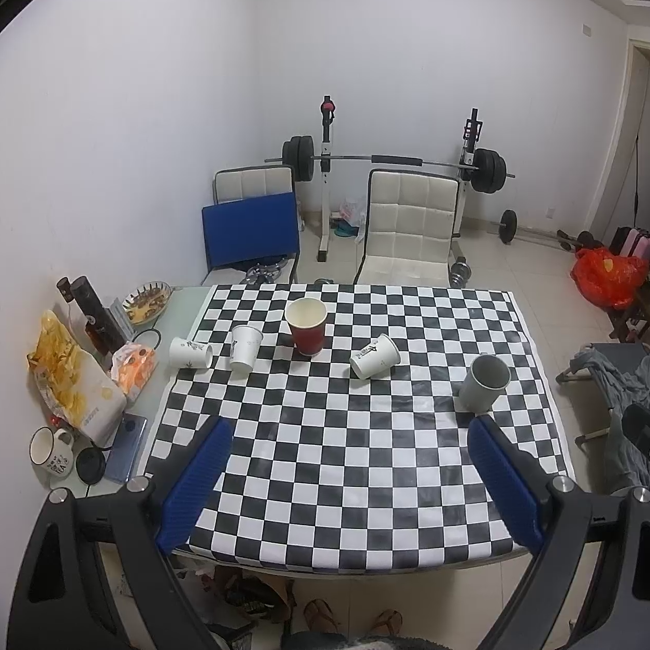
What is the length of the red cup at 306,314 at its widest or tallest, whichever is longer in centimeters? A rough figure will do.

12 centimeters

How much distance separates the camera from the white paper cup at 381,354 in centimeters? A rough figure will do.

63 centimeters

the red cup at 306,314 how wide
Report lengths in centimeters. A rough figure will do.

7 centimeters

